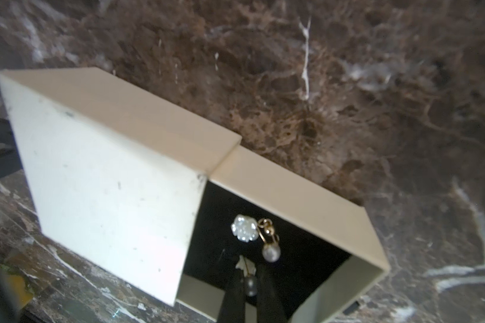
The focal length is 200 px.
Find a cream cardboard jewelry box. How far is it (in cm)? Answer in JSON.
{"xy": [124, 158], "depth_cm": 6.7}
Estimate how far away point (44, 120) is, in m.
0.070
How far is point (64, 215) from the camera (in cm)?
9.1
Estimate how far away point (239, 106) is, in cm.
8.9
